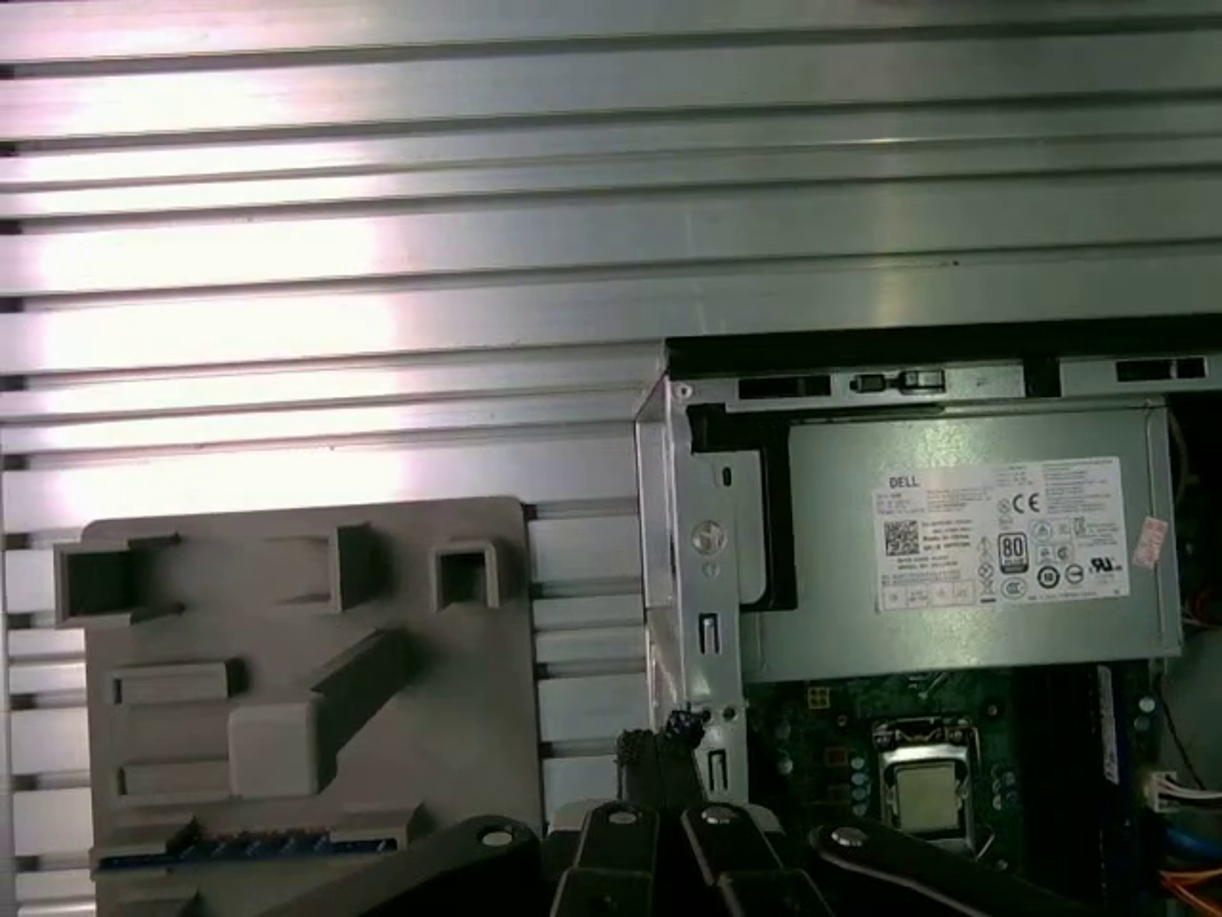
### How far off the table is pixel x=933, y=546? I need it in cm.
Approximately 15.6 cm

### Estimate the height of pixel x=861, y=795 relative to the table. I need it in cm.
Approximately 1.9 cm

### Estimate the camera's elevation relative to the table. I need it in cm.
Approximately 38.0 cm

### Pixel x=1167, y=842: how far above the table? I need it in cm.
Approximately 3.5 cm

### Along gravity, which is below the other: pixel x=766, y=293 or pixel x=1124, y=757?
Pixel x=766, y=293

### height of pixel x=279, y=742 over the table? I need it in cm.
Approximately 14.3 cm

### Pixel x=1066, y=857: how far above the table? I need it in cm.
Approximately 1.6 cm

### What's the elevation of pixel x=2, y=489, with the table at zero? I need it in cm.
Approximately 0.0 cm

